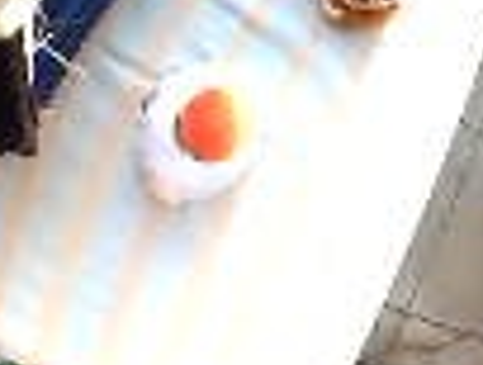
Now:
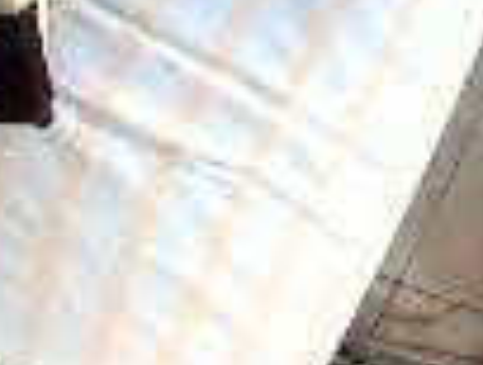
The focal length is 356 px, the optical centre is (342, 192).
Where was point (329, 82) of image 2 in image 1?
[346, 149]
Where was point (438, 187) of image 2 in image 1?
[438, 221]
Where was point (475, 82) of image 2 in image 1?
[469, 120]
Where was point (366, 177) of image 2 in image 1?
[377, 219]
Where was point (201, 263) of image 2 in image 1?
[251, 290]
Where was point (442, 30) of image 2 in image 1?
[432, 98]
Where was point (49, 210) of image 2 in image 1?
[131, 251]
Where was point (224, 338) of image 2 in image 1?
[267, 351]
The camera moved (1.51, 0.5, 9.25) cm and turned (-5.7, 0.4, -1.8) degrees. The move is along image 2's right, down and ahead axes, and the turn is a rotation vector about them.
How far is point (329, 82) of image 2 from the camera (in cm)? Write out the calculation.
Same point in image 1: (346, 149)
Lens distortion: small
With the camera's turn undone = (346, 149) rotated by (5.7, -0.4, 1.8) degrees = (345, 113)
Shift in y = 113 − 82 = 31 px
Pixels from centre = 113 − 192 = -79 px
Depth = (focal length × move down − pixels from centre × move ahead) / shift = (356 × 0.5 − (-79) × 9.25) / 31 = (178 − (-730.75)) / 31 = 908.75 / 31 = 29.3 cm
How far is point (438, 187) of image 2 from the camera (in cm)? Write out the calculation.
Same point in image 1: (438, 221)
Lens distortion: small
With the camera's turn undone = (438, 221) rotated by (5.7, -0.4, 1.8) degrees = (435, 188)
Shift in x = 435 − 438 = -3 px, too small to triangulate
Estimated depth ≈ 135.8 cm
